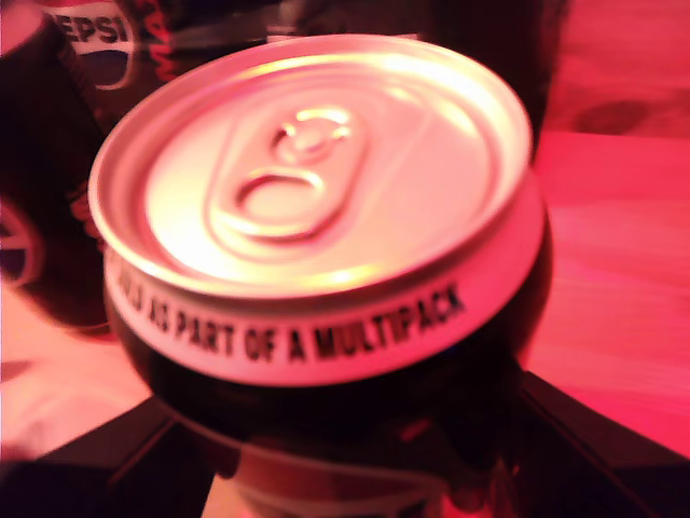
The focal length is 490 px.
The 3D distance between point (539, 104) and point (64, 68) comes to 17.4 cm.
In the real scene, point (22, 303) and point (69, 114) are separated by 10.9 cm, point to point.
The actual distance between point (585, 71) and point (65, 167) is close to 27.1 cm.
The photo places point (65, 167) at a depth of 15.4 cm.
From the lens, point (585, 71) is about 28.3 cm away.
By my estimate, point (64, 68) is 14.9 cm from the camera.
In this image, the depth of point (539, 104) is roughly 20.2 cm.
